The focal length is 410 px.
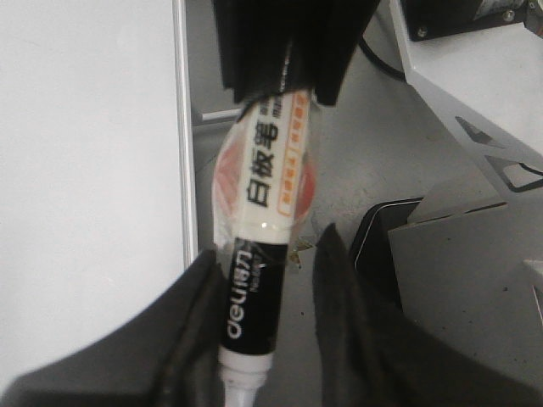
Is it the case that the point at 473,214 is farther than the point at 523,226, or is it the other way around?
the point at 473,214

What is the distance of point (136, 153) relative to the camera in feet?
1.294

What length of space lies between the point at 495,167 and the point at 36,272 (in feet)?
1.550

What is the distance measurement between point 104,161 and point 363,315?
0.328m

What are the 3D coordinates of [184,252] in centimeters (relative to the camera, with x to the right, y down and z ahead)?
(-8.5, 6.6, 40.5)

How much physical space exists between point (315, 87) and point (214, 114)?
40.87 inches

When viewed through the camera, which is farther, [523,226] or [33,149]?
[523,226]

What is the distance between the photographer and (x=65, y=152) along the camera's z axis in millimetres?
341

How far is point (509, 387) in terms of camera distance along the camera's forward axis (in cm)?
6.2

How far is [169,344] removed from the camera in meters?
0.077

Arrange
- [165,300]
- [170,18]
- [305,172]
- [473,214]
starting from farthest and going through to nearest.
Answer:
1. [473,214]
2. [170,18]
3. [305,172]
4. [165,300]

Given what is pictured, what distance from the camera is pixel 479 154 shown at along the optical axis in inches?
18.46

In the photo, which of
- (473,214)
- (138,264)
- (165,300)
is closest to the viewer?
(165,300)

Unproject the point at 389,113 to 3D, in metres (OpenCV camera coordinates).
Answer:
(0.335, -0.204, 1.189)

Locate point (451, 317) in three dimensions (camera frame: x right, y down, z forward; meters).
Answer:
(0.280, 0.207, 0.654)

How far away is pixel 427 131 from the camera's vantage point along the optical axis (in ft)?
3.814

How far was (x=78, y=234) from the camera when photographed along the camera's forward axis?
1.086ft

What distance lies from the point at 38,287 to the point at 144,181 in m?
0.129

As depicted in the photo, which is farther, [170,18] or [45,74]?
[170,18]

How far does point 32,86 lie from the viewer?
33.4cm

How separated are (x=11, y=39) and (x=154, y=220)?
0.612 ft

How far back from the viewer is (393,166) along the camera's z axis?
1.140 metres

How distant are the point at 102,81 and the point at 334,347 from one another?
363mm
